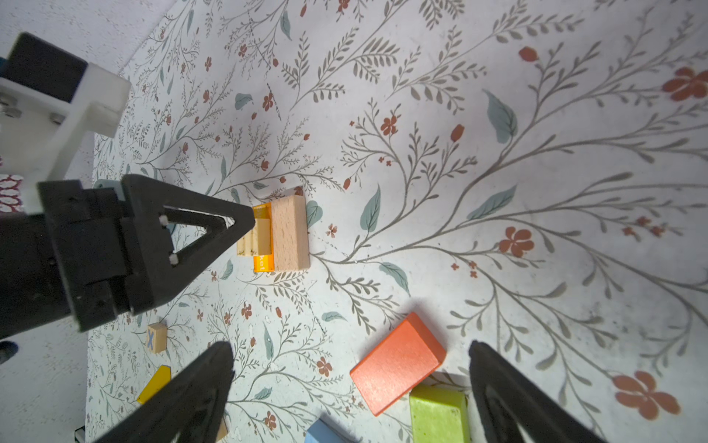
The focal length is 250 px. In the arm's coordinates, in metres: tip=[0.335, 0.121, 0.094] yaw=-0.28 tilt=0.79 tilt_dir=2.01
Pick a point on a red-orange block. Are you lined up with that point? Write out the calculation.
Red-orange block: pixel (398, 360)
Going straight down, the gripper lands at: (417, 310)
Gap right in the image ~ -0.009 m
Gap up in the image ~ -0.027 m
Image right, in the arm's axes = (cos(yaw), sin(yaw)) = (cos(-0.28), sin(-0.28)) = (0.961, -0.276)
Image up, in the arm's axes = (-sin(yaw), cos(yaw)) = (0.276, 0.961)
Move = gap right * image right + gap up * image up = -0.009 * (0.961, -0.276) + (-0.027) * (0.276, 0.961) = (-0.016, -0.023) m
New position = tip + move = (0.335, 0.121) + (-0.016, -0.023) = (0.319, 0.098) m
Length of the move = sqrt((-0.016)**2 + (-0.023)**2) = 0.028 m
Lined up (within 0.02 m)? 0.028 >= 0.02, so no
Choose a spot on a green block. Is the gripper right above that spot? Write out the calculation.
Green block: pixel (439, 414)
Going straight down, the gripper lands at: (417, 310)
Gap right in the image ~ 0.015 m
Gap up in the image ~ -0.051 m
Image right, in the arm's axes = (cos(yaw), sin(yaw)) = (cos(-0.28), sin(-0.28)) = (0.961, -0.276)
Image up, in the arm's axes = (-sin(yaw), cos(yaw)) = (0.276, 0.961)
Move = gap right * image right + gap up * image up = 0.015 * (0.961, -0.276) + (-0.051) * (0.276, 0.961) = (0.000, -0.053) m
New position = tip + move = (0.335, 0.121) + (0.000, -0.053) = (0.335, 0.068) m
Length of the move = sqrt(0.000**2 + (-0.053)**2) = 0.053 m
Lined up (within 0.02 m)? 0.053 >= 0.02, so no
